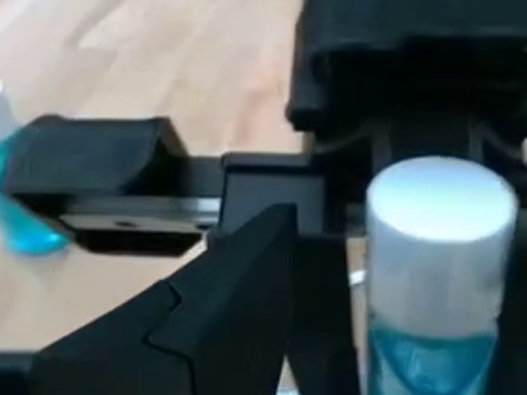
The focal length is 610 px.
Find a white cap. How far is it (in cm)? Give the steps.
Pixel: (439, 201)
Endpoints: (442, 157), (442, 337)
Size in pixels = 337 - 157 = 180 px
True size ≈ 2.8 cm
Distance from the camera = focal length * true size / size in pixels = 610 * 2.8 / 180 = 9.5 cm
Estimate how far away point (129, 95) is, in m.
0.379
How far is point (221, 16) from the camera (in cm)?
44.9
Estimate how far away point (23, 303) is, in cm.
26.8
